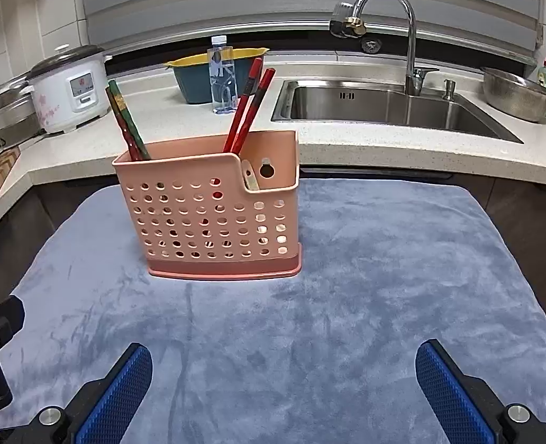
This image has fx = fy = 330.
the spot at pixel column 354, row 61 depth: 95.6 cm
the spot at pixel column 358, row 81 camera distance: 96.0 cm
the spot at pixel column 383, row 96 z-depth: 92.1 cm
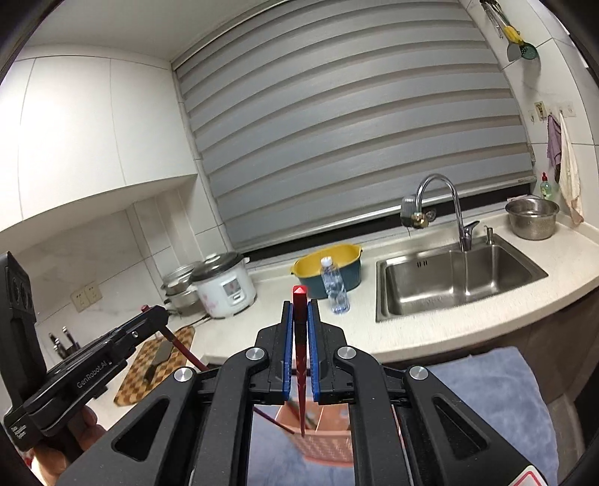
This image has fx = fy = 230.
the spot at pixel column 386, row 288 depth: 75.5 cm
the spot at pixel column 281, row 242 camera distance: 120.0 cm
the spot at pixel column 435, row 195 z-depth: 86.5 cm
